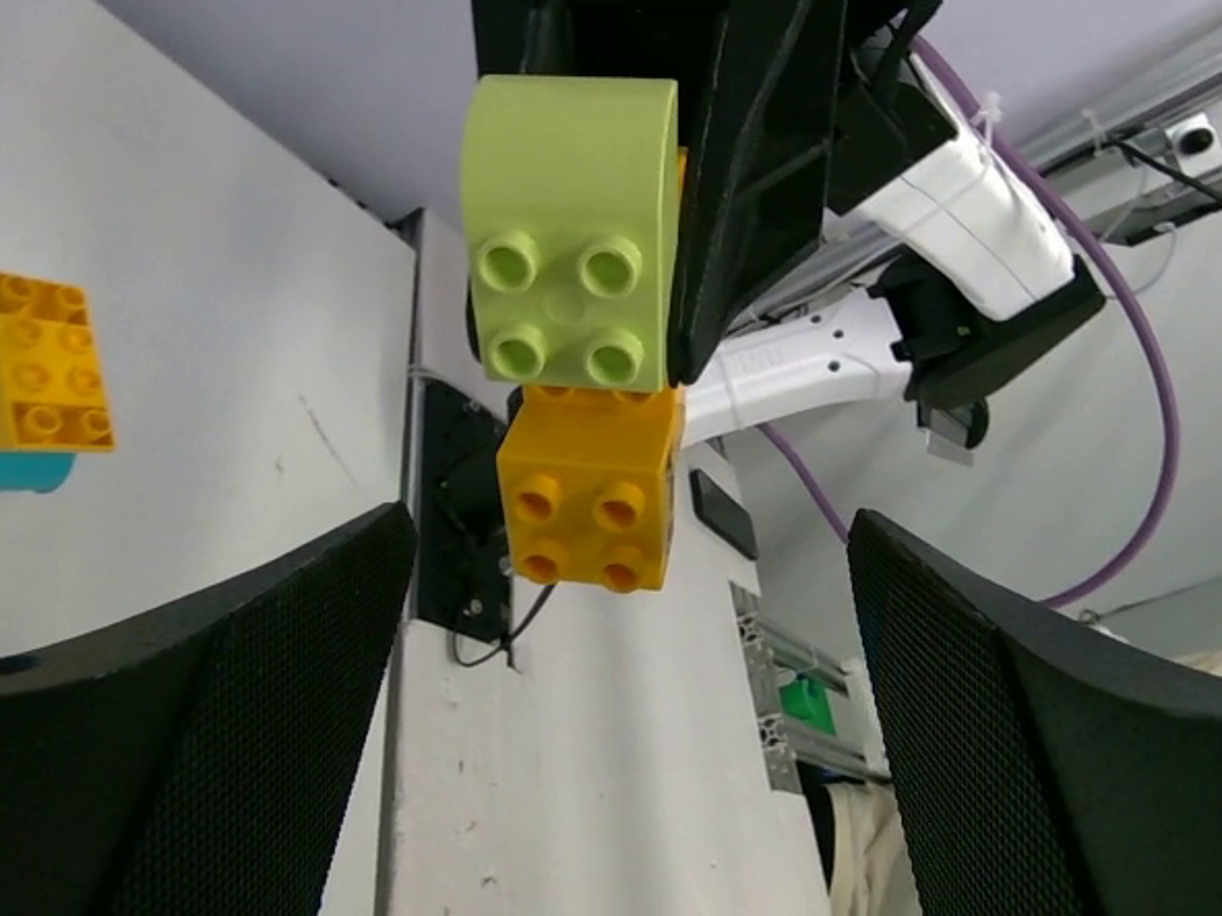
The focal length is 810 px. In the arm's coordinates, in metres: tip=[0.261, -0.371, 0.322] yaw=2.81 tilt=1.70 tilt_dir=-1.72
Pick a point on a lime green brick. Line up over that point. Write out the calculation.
Lime green brick: pixel (571, 172)
Going straight down, the gripper lands at: (626, 521)
Gap right in the image ≈ -0.054 m
Gap up in the image ≈ 0.008 m
Image right, in the arm's axes = (cos(yaw), sin(yaw)) = (cos(2.81), sin(2.81)) = (-0.946, 0.326)
Image up, in the arm's axes = (-sin(yaw), cos(yaw)) = (-0.326, -0.946)
Move = gap right * image right + gap up * image up = -0.054 * (-0.946, 0.326) + 0.008 * (-0.326, -0.946) = (0.048, -0.025) m
Target = tip + move = (0.261, -0.371) + (0.048, -0.025) = (0.309, -0.396) m
Distance to move = sqrt(0.048^2 + (-0.025)^2) = 0.054 m
Lined up to begin with (within 0.02 m)? 0.054 >= 0.02, so no
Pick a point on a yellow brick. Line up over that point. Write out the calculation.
Yellow brick: pixel (52, 393)
Going straight down, the gripper lands at: (626, 521)
Gap right in the image ≈ -0.076 m
Gap up in the image ≈ 0.104 m
Image right, in the arm's axes = (cos(yaw), sin(yaw)) = (cos(2.81), sin(2.81)) = (-0.946, 0.326)
Image up, in the arm's axes = (-sin(yaw), cos(yaw)) = (-0.326, -0.946)
Move = gap right * image right + gap up * image up = -0.076 * (-0.946, 0.326) + 0.104 * (-0.326, -0.946) = (0.038, -0.123) m
Target = tip + move = (0.261, -0.371) + (0.038, -0.123) = (0.299, -0.494) m
Distance to move = sqrt(0.038^2 + (-0.123)^2) = 0.129 m
Lined up to begin with (within 0.02 m)? 0.129 >= 0.02, so no
